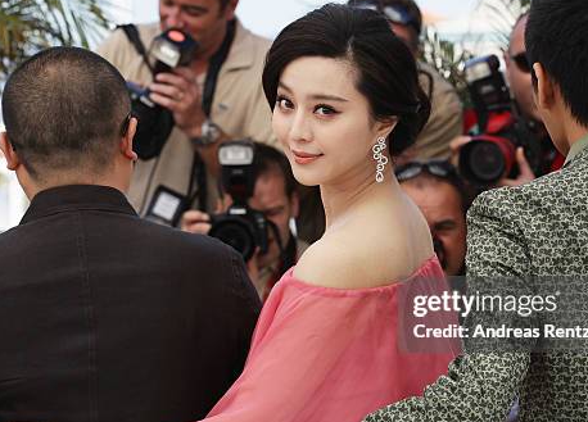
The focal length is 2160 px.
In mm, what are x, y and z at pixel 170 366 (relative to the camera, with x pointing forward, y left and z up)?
(3496, 200, -251)

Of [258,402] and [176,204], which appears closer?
[258,402]

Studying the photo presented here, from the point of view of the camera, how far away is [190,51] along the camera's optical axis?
6.67m

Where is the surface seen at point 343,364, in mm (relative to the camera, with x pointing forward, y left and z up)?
(3327, -76, -238)

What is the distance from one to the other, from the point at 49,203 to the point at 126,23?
11.9 ft

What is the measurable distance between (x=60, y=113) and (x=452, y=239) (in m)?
2.58

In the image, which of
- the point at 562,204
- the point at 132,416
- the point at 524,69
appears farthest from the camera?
the point at 524,69

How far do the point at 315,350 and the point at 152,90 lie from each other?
11.1ft

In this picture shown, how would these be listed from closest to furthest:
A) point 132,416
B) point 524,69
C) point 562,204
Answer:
point 562,204, point 132,416, point 524,69

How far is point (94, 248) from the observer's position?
3514 millimetres

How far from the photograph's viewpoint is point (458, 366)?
287 centimetres

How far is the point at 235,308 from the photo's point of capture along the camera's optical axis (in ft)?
11.9

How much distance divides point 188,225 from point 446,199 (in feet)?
2.47

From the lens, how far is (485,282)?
286 centimetres

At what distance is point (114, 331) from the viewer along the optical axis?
3.45 metres

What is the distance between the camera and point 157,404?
11.4ft

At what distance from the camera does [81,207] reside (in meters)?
3.58

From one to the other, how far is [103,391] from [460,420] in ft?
2.69

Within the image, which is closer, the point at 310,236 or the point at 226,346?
the point at 226,346

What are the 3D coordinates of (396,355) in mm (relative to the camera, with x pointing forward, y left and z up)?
(3408, -161, -229)

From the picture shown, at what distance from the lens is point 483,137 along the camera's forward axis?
6.21m

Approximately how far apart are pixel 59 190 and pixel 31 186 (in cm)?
10

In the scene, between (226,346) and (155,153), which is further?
(155,153)
